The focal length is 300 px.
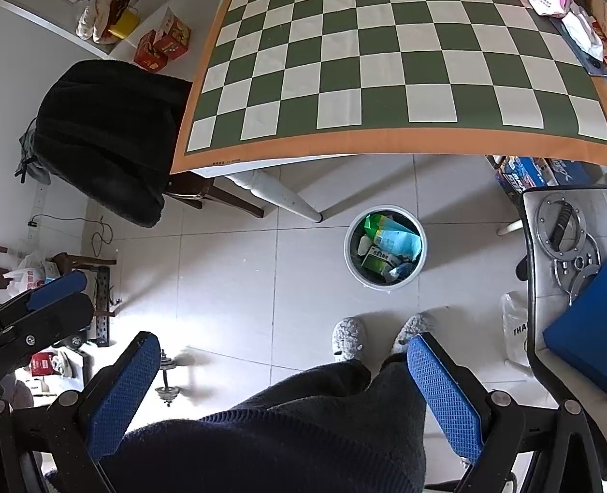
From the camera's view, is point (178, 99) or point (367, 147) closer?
point (367, 147)

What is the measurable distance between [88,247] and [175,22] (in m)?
1.935

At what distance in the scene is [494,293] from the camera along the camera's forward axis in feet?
3.022

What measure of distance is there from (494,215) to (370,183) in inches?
20.39

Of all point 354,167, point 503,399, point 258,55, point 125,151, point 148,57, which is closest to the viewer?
point 503,399

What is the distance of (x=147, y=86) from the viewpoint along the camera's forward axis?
93.2 cm

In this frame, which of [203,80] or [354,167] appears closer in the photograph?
[203,80]

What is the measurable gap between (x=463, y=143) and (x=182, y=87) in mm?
1125

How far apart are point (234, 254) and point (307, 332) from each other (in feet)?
1.643

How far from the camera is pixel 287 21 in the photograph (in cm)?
53.7

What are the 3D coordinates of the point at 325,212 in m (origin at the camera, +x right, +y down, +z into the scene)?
(0.089, -0.141, 1.227)

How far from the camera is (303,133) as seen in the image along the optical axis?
47.3 cm

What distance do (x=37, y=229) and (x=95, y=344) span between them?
0.955m

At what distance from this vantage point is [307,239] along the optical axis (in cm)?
124.0

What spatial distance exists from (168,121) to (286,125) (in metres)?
0.796

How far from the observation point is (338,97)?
1.498 ft

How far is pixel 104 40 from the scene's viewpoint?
2.412m

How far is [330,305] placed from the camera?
1.162 m

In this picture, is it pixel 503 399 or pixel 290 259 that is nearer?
pixel 503 399

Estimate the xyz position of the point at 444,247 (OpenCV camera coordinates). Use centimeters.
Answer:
(52.5, 0.3, 102.2)

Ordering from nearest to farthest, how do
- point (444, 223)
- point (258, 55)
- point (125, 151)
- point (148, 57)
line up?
point (258, 55)
point (125, 151)
point (444, 223)
point (148, 57)

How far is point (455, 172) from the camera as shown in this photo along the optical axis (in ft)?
3.394

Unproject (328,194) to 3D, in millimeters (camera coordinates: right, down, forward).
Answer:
(105, -219, 1232)
